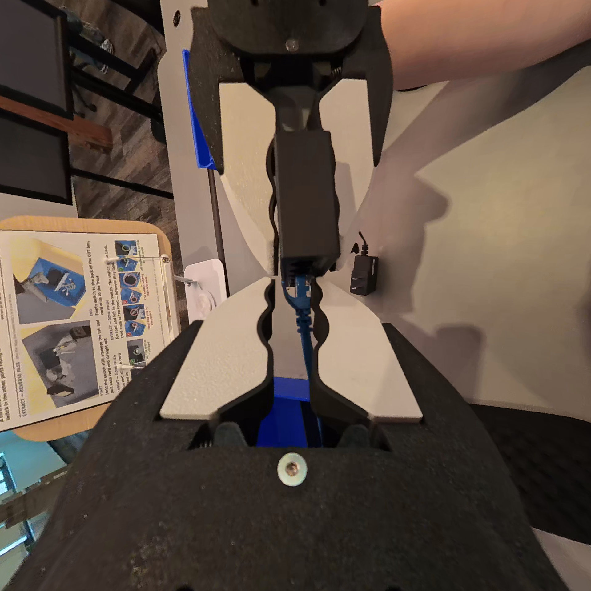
- the spot at pixel column 506, row 36 depth value: 0.20 m.
- more remote of the spot at pixel column 280, row 346 and the spot at pixel column 205, row 75: The spot at pixel column 280, row 346.
- nearer item, the spot at pixel column 308, row 35 vs the spot at pixel column 10, row 469: The spot at pixel column 308, row 35.
- depth to the spot at pixel column 377, row 94: 0.12 m.
- the spot at pixel column 105, row 5 distance from viewpoint: 2.37 m.
